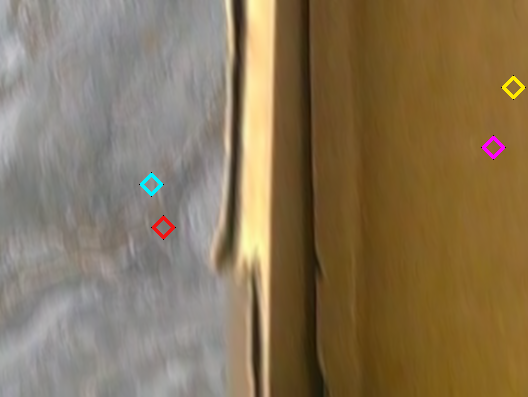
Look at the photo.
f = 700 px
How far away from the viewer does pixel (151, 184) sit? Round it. 26 centimetres
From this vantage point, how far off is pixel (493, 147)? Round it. 7 centimetres
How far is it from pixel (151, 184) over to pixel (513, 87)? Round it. 20 centimetres
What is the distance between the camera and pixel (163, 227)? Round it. 26 centimetres
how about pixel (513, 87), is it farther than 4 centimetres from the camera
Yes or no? yes
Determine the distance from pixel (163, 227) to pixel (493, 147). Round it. 20 centimetres
